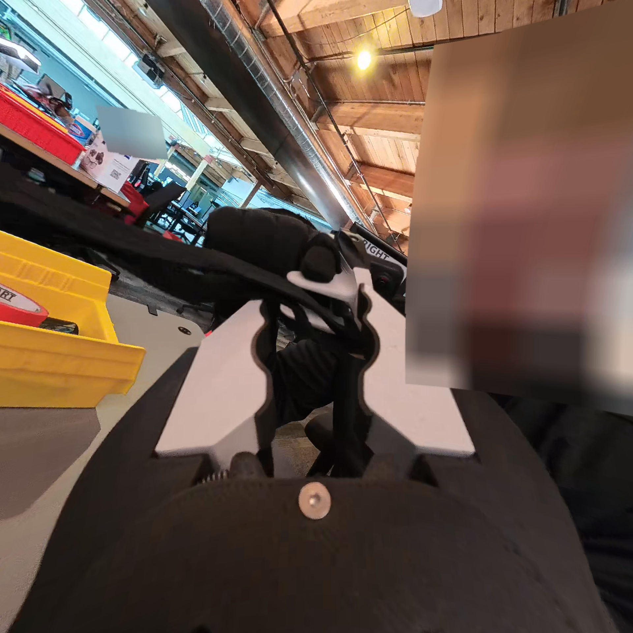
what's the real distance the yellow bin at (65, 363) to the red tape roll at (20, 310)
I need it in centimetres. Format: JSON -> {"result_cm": 8.1}
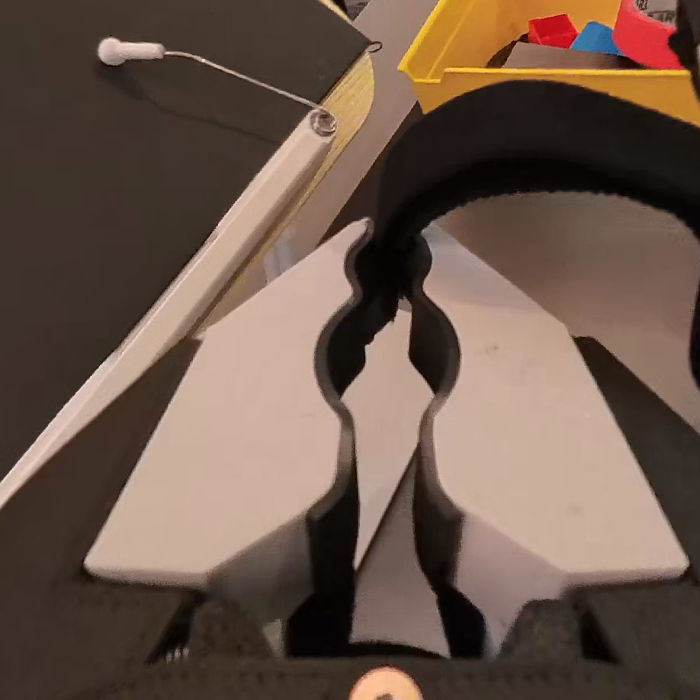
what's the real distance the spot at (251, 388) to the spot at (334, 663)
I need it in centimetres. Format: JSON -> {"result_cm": 4.1}
